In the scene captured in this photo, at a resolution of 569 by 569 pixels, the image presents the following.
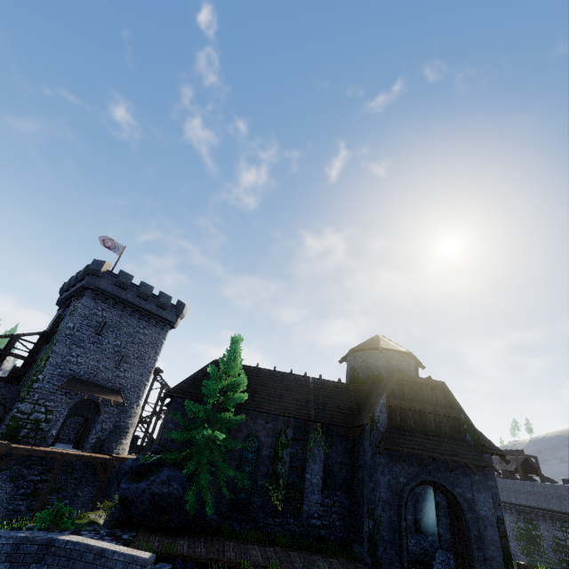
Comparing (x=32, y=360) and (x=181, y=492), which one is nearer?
(x=181, y=492)

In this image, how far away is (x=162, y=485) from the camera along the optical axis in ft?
42.3

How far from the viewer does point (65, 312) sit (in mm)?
30016

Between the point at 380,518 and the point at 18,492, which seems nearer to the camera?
the point at 380,518

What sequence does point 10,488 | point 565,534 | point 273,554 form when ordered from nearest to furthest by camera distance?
point 273,554 < point 10,488 < point 565,534

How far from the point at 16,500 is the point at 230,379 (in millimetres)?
20968

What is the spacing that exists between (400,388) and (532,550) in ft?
125

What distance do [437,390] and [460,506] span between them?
560cm

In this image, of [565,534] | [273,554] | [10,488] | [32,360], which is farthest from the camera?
[565,534]

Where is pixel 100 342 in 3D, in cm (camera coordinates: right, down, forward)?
(-1879, 593, 2898)

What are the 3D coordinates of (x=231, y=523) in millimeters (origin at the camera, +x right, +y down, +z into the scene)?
(-2827, 12756, 15203)

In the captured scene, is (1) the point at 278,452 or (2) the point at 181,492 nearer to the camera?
(2) the point at 181,492

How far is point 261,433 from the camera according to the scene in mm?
17844

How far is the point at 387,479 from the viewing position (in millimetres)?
14633

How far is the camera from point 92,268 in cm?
2969

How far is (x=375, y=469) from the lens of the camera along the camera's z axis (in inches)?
583

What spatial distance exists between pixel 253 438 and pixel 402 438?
881 cm

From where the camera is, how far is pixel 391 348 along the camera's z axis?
21.7 metres

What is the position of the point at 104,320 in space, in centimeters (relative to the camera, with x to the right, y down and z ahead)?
(-1874, 375, 2961)

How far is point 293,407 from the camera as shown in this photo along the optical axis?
61.4 ft

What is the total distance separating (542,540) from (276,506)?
3914 centimetres

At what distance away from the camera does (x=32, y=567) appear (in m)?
7.73

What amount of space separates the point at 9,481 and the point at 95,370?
31.0 ft
